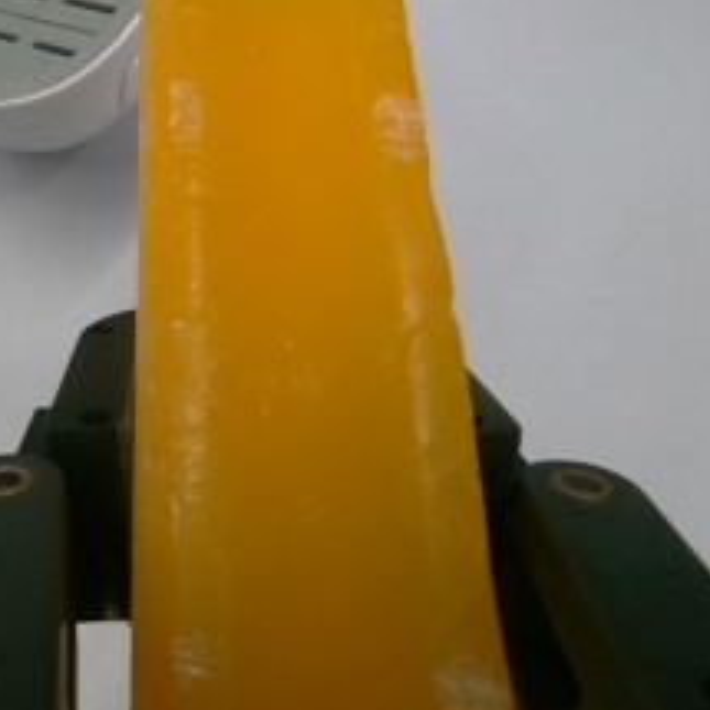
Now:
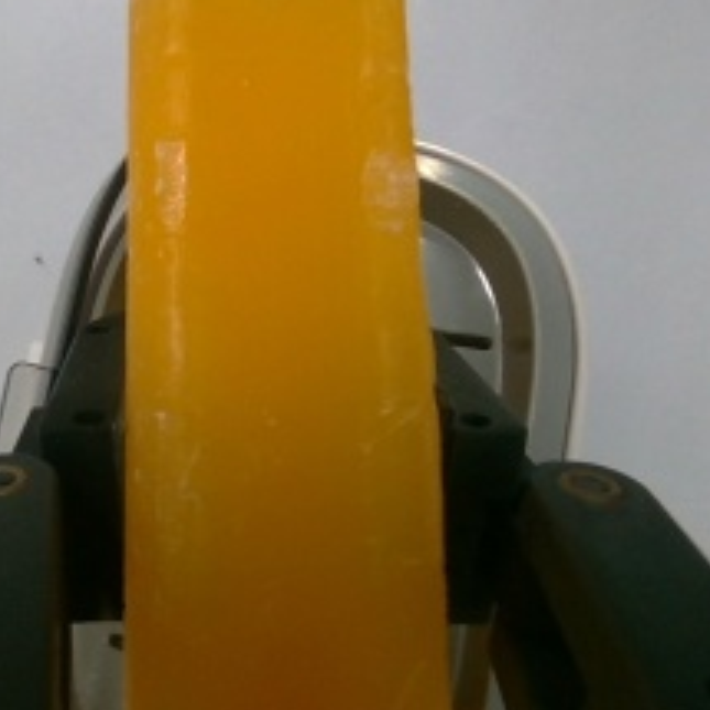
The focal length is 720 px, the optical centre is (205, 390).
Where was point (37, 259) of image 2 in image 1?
out of view
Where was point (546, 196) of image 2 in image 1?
out of view
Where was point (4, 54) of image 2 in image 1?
out of view
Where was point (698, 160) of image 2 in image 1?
out of view
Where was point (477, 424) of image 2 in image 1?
on the gripper
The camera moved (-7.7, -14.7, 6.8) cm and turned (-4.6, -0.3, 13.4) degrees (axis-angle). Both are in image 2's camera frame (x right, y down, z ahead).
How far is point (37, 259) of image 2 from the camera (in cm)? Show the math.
In image 1: out of view, so can't triangulate
Depth by eye ≈ 17.4 cm
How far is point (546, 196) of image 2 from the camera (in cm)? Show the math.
In image 1: out of view, so can't triangulate
Depth by eye ≈ 16.8 cm
